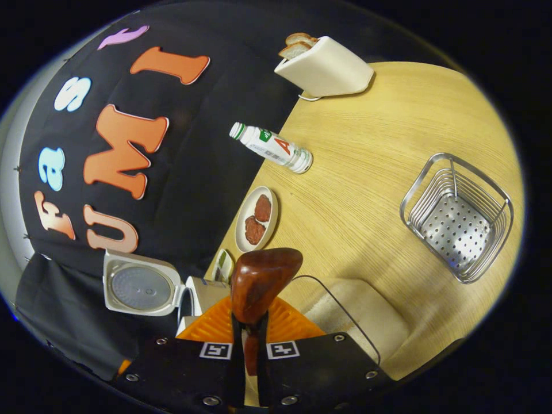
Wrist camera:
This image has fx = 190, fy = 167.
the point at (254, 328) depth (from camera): 9.0 centimeters
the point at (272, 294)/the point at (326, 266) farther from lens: The point at (326, 266)
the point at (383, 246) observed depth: 21.4 centimeters
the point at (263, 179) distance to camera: 61.0 centimeters
